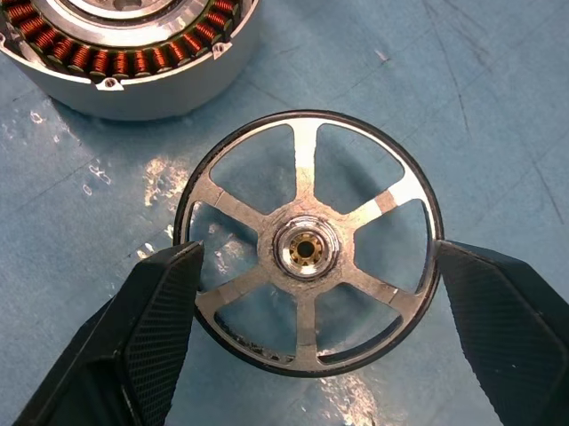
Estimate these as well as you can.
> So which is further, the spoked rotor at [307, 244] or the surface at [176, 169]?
surface at [176, 169]
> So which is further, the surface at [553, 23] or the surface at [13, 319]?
surface at [553, 23]
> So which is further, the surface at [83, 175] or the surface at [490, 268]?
surface at [83, 175]
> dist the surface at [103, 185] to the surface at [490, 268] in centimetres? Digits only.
13.0
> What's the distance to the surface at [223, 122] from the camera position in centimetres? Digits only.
14.5
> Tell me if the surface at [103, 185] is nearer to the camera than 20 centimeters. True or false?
True
